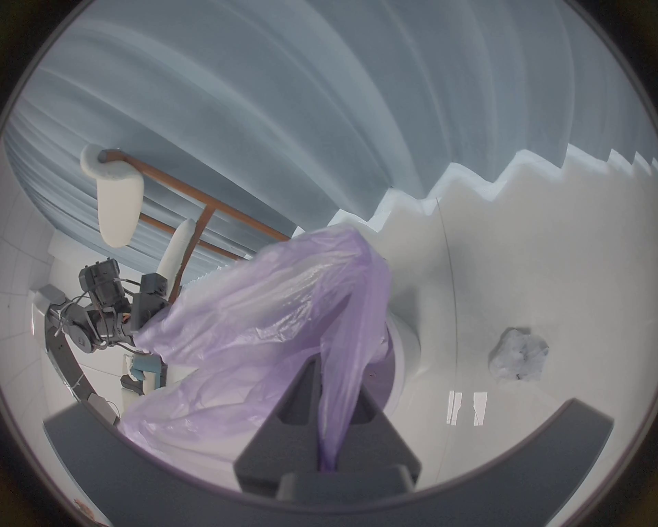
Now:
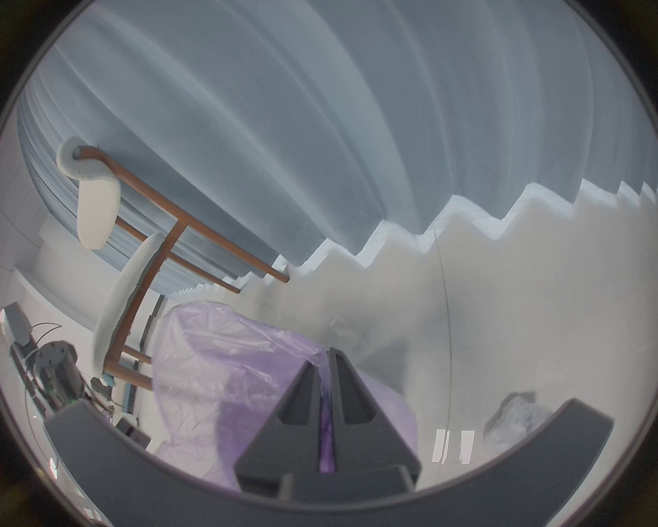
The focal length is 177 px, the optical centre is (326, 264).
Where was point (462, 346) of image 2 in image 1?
[463, 289]
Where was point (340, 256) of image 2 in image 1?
[353, 224]
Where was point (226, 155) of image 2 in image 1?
[246, 143]
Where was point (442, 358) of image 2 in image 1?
[447, 300]
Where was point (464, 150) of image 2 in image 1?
[456, 124]
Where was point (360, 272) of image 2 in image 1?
[372, 236]
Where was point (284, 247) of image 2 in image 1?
[302, 219]
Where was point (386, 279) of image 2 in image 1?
[396, 239]
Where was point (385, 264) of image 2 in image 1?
[394, 226]
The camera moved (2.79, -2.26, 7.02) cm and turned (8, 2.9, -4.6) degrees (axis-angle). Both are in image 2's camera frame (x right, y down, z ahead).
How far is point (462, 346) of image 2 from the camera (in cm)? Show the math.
In image 1: (463, 289)
Lens distortion: too large to triangulate
Depth ≈ 24.7 cm
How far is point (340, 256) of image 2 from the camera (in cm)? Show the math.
In image 1: (353, 224)
Lens distortion: small
Corrected for the turn = (353, 224) rotated by (-8, -2.9, 4.6) degrees = (345, 251)
Shift in x = 345 - 340 = 5 px, too small to triangulate
Depth ≈ 52.0 cm
